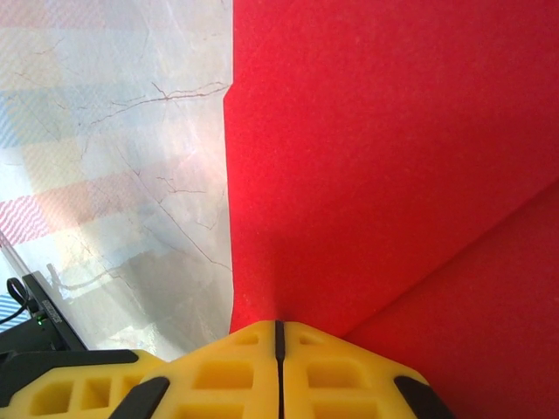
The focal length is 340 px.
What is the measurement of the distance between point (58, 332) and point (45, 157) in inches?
9.39

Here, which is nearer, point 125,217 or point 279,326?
point 279,326

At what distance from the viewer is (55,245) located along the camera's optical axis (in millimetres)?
272

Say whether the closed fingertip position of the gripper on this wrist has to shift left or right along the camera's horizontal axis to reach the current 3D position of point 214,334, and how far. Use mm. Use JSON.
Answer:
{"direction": "left", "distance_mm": 24}

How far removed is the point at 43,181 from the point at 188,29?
0.665ft

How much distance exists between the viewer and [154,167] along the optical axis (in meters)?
0.12

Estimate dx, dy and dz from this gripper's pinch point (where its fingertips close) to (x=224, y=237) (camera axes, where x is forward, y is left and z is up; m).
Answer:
(0.008, 0.017, 0.027)

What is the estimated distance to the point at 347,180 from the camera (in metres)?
0.06

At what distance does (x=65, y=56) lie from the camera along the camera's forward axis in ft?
0.45

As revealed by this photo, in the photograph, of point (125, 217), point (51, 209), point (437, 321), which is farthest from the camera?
point (51, 209)

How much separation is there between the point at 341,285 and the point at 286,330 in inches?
0.77

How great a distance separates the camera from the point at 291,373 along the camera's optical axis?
0.210 ft

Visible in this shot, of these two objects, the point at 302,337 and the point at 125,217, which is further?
the point at 125,217

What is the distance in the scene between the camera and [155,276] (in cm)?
14.8

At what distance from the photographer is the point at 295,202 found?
0.244 feet

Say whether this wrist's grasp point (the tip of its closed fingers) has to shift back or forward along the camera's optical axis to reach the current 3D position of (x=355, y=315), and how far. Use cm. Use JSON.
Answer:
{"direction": "back", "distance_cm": 2.0}

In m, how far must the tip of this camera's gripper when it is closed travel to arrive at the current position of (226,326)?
0.03

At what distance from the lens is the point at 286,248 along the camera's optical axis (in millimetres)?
81

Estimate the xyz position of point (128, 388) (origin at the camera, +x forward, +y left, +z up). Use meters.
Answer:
(0.110, 0.047, -0.057)

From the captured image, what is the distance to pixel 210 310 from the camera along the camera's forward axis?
0.400 feet

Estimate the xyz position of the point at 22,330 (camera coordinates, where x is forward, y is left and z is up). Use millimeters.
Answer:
(360, 268, -127)

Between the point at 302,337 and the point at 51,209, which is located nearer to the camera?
the point at 302,337

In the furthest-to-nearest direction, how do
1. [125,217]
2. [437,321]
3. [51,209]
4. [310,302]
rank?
[51,209] > [125,217] > [310,302] > [437,321]

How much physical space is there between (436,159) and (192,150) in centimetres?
6.6

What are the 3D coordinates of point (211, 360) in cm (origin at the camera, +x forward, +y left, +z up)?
(7.0, 1.3, -3.0)

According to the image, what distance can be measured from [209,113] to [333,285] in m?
0.05

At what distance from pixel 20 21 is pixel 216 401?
0.19 m
